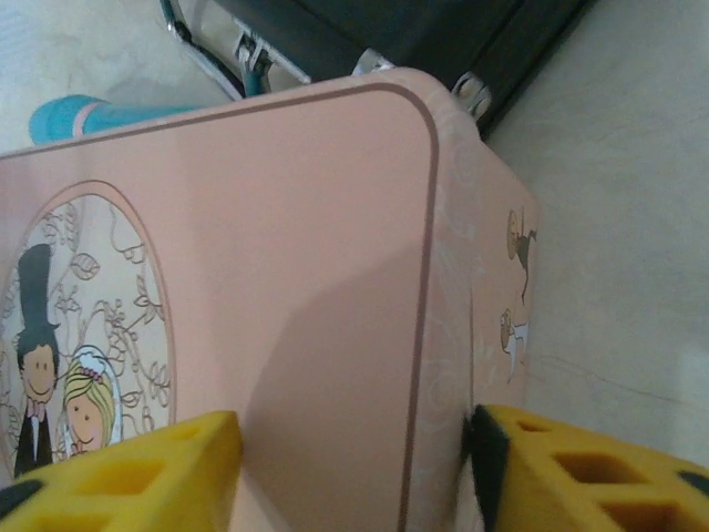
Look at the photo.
Prompt: Give the depth of the spot at pixel (108, 331) relative to the camera. [millimeters] Format: JSON
Response: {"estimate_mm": 130}

Prompt: Do you think the spot at pixel (145, 131) or the spot at pixel (233, 177) is closer to the camera? Format: JSON
Response: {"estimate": "spot at pixel (233, 177)"}

Prompt: distance camera the spot at pixel (227, 211)
[millimeters] Format: JSON
Response: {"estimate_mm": 104}

